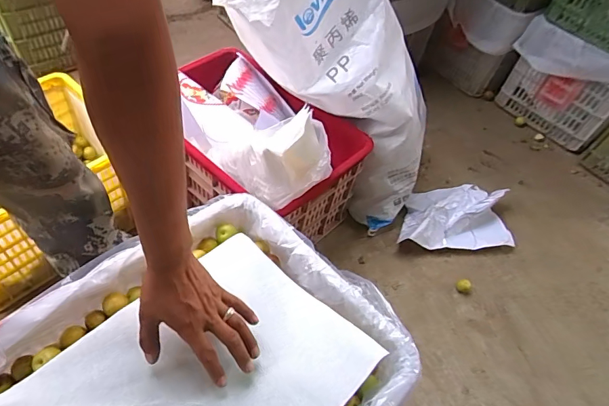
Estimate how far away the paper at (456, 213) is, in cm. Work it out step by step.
Edges: (397, 241), (514, 240)
Physical size ≈ 33.8 cm
Apparent size = √((514 − 397)² + (241 − 240)²) = 117 px
Focal length ≈ 420 px
Depth = focal length × physical size / apparent size = 420 × 33.8 / 117 = 121.3 cm
